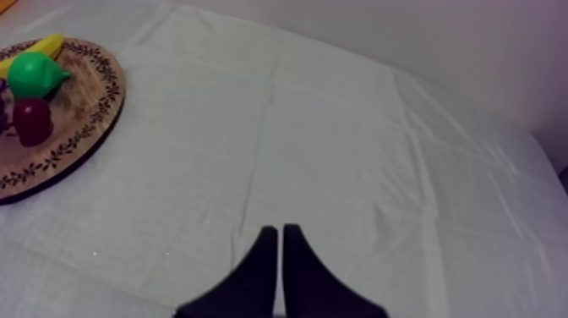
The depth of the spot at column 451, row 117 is 22.0 inches.
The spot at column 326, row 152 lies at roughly 15.5 inches from the camera.
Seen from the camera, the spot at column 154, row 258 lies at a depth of 9.8 inches.
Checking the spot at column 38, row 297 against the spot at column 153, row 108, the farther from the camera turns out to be the spot at column 153, row 108.
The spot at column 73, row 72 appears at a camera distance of 14.4 inches.
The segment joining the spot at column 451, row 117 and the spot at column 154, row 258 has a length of 21.3 inches.
